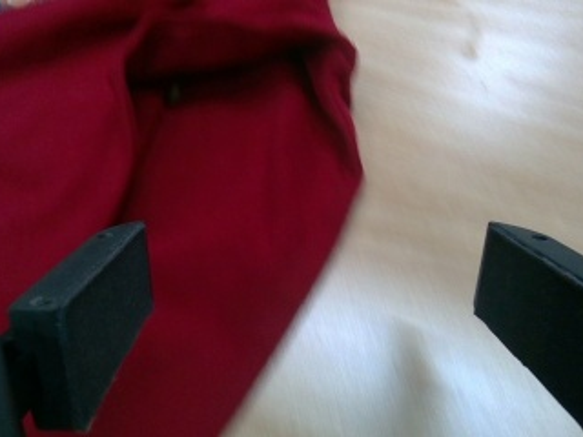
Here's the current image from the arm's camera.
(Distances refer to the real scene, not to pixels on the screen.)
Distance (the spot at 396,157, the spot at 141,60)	4.7 in
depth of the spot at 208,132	6.7 in
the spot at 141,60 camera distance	6.9 in
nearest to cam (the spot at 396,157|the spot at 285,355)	The spot at 285,355
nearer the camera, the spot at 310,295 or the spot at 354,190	The spot at 310,295
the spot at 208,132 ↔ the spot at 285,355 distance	3.9 in
